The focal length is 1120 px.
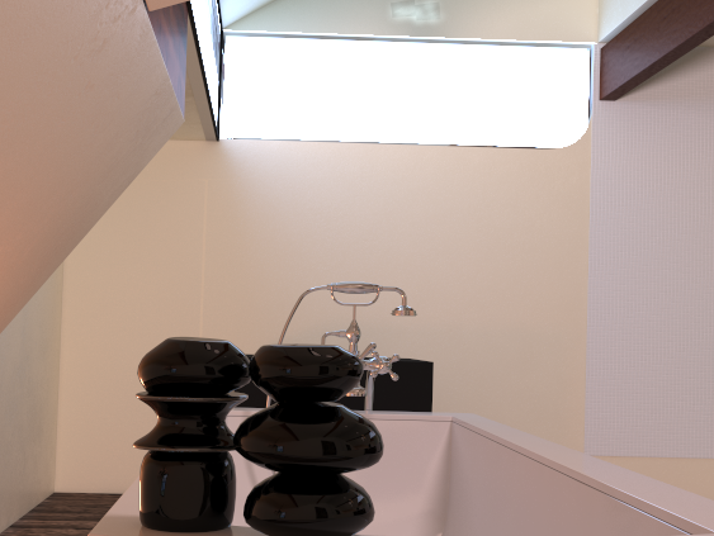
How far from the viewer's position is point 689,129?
20.6 feet

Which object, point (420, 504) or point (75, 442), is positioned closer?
point (420, 504)

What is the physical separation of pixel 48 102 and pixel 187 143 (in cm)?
381

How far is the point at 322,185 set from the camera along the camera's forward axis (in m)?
6.09

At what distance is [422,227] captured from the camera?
611cm

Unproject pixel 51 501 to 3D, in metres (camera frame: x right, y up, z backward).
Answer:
(-1.54, -1.18, -5.55)

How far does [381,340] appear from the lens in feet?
19.9

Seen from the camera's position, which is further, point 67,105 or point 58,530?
point 58,530

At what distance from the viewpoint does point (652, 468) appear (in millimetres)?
6144

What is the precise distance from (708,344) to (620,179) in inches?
39.9

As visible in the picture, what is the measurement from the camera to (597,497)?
1.74m

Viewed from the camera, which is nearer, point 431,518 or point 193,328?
point 431,518

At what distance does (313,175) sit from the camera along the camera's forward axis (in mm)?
6088

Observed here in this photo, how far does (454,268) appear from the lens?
611 cm

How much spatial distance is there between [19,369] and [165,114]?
2068mm

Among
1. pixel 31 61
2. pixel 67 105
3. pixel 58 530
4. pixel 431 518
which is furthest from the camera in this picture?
pixel 58 530

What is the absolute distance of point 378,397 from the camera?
4.92 m

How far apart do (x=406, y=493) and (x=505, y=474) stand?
28.0 inches

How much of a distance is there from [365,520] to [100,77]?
5.23ft

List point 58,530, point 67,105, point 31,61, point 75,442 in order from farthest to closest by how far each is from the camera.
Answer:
point 75,442
point 58,530
point 67,105
point 31,61

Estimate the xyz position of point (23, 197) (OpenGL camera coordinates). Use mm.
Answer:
(-781, 166, -2603)

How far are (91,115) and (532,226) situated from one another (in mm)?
3885

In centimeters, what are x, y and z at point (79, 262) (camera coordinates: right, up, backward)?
(-148, 3, -594)
